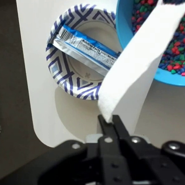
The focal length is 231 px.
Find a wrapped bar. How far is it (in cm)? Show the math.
Location: (86, 48)
Opposite edges: (77, 60), (90, 37)
Span in pixels = √((90 − 77)² + (60 − 37)²) = 26 px
True span ≈ 3.9 cm
Depth = focal length × true span / span in pixels = 231 × 3.9 / 26 = 34.6 cm
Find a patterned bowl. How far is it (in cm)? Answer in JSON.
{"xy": [67, 75], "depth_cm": 39.6}
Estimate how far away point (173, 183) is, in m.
0.086
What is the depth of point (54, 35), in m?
0.371
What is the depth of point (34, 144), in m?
1.390
